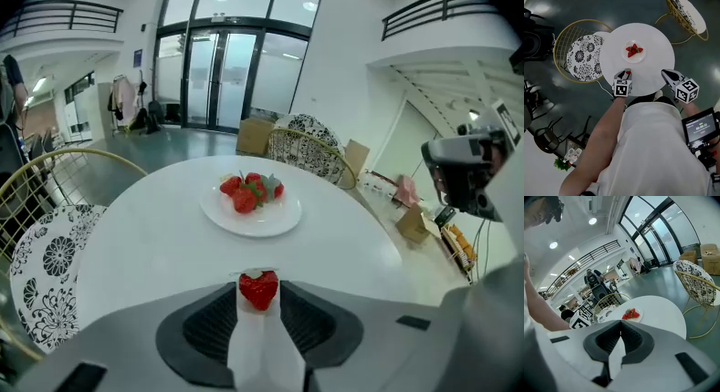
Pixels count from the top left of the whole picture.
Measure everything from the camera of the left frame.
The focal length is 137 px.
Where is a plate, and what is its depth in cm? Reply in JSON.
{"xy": [274, 227], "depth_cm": 17.1}
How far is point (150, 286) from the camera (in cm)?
9.8
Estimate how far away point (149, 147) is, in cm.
206.1
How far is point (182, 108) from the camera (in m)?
2.560
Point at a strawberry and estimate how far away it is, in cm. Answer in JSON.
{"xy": [257, 291], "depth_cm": 9.6}
